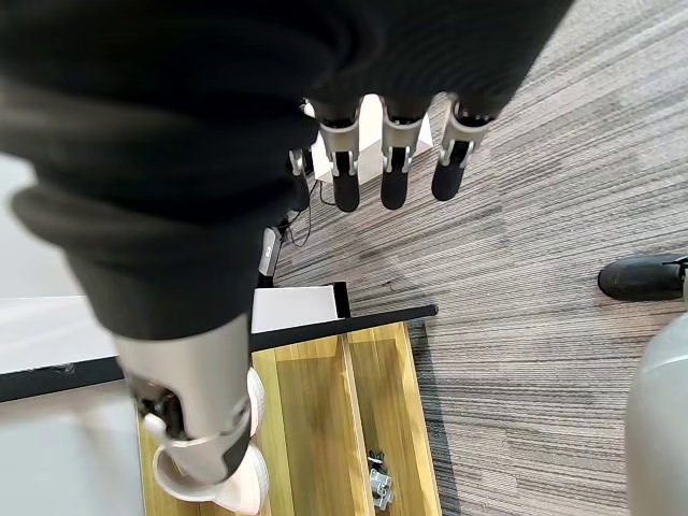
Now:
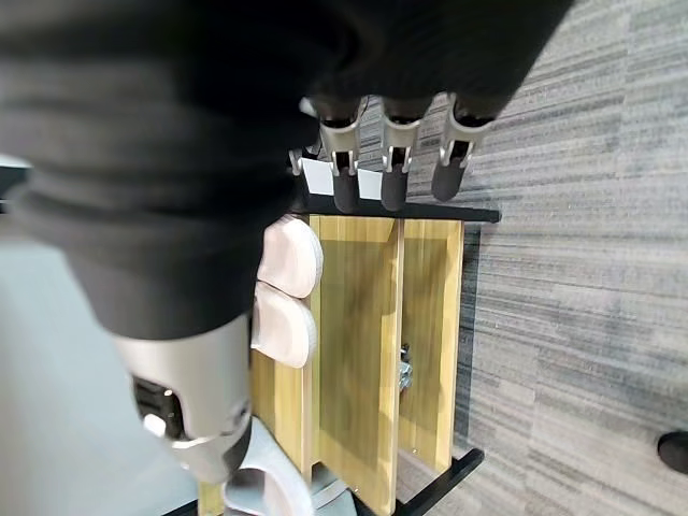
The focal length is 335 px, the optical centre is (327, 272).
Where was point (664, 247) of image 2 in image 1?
[572, 318]
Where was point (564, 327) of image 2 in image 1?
[519, 403]
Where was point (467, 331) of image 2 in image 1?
[437, 424]
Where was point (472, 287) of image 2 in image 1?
[431, 378]
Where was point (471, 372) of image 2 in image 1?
[452, 469]
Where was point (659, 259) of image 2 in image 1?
[572, 329]
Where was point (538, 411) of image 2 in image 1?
[523, 498]
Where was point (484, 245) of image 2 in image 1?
[431, 336]
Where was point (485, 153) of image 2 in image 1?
[411, 258]
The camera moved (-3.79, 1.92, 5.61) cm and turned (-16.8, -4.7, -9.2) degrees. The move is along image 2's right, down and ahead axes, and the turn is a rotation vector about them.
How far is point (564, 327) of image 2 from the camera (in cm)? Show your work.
Same point in image 1: (519, 403)
Lens distortion: small
With the camera's turn undone = (519, 403) rotated by (16.8, 4.7, 9.2) degrees = (524, 332)
Disparity in x = 524 - 564 = -40 px
Pixels from centre = 524 - 327 = 197 px
Depth = (focal length * move right - pixels from centre * move ahead) / disparity = (335 * (-3.79) - 197 * 5.61) / (-40) = (-1269.65 - 1105.17) / (-40) = -2374.82 / (-40) = 59.4 cm
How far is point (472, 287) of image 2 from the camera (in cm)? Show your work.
Same point in image 1: (431, 378)
Lens distortion: small
With the camera's turn undone = (431, 378) rotated by (16.8, 4.7, 9.2) degrees = (445, 295)
Disparity in x = 445 - 472 = -27 px
Pixels from centre = 445 - 327 = 118 px
Depth = (focal length * move right - pixels from centre * move ahead) / disparity = (335 * (-3.79) - 118 * 5.61) / (-27) = (-1269.65 - 661.98) / (-27) = -1931.63 / (-27) = 71.5 cm
